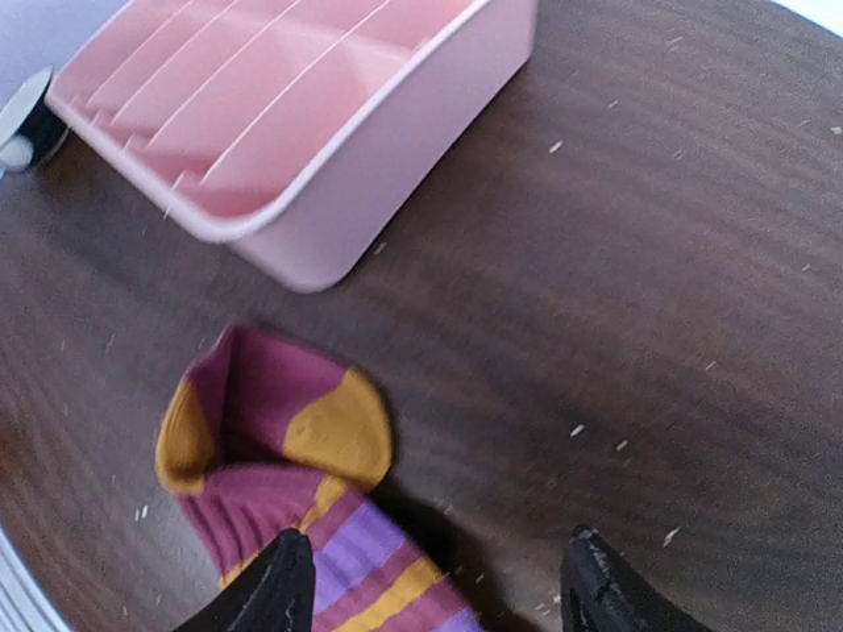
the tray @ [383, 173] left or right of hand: left
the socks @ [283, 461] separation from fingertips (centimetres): 10.9
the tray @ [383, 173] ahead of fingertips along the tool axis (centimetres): 13.4
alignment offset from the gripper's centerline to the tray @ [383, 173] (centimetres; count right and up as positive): [-2.1, 6.7]
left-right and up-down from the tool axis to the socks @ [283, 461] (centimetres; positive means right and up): [-6.4, -4.4]
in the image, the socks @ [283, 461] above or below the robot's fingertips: above
